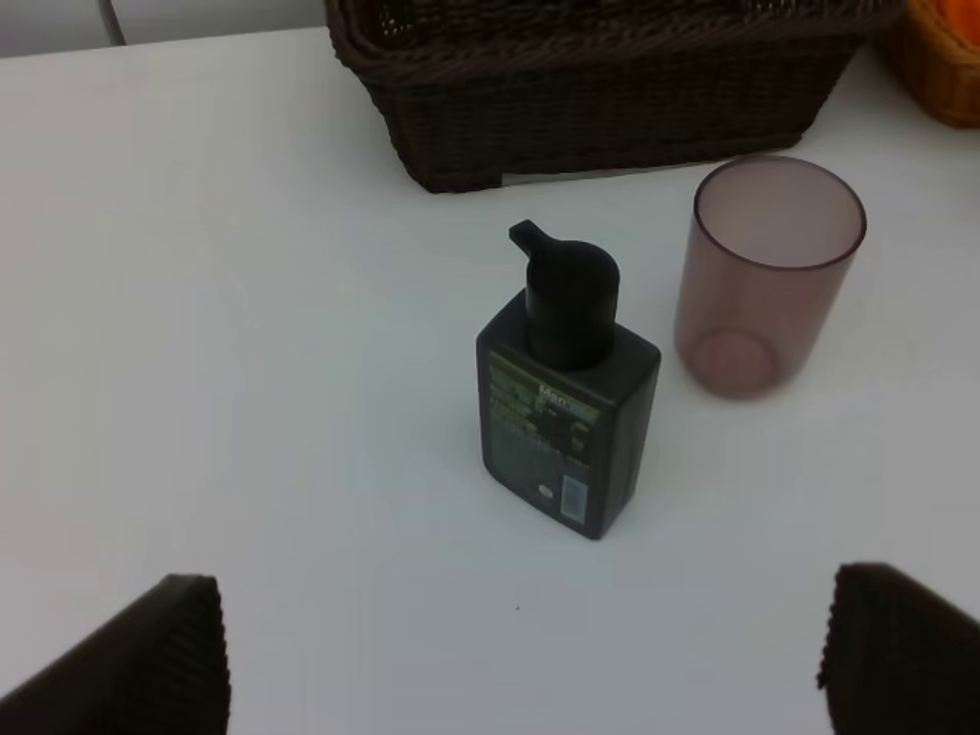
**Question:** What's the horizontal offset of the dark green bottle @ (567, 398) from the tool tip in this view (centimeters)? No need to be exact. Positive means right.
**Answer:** 2

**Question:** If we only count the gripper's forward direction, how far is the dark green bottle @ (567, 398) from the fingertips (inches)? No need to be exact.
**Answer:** 8

